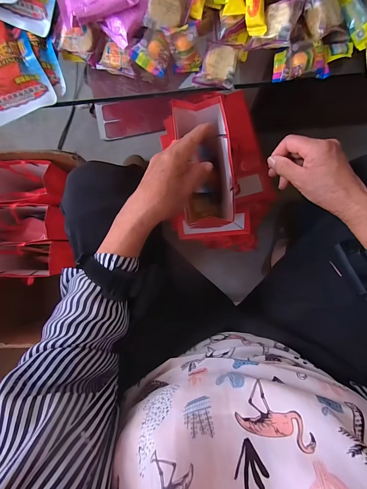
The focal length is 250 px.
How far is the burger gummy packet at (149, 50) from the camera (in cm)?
32.6
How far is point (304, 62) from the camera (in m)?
0.310
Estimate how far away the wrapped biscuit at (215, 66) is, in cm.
32.5
